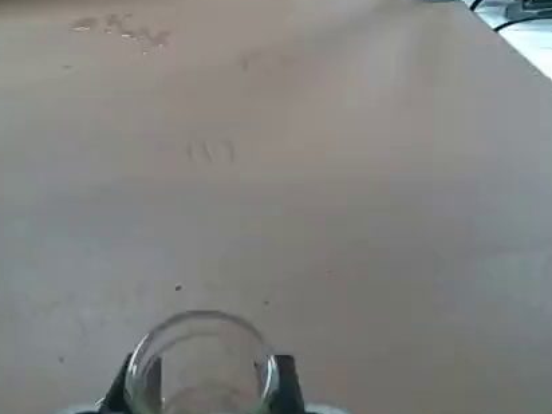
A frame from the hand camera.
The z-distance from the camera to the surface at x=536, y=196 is 38.6 centimeters.
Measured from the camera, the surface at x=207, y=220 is 37.3 centimeters away.
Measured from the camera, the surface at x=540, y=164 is 41.3 centimeters away.
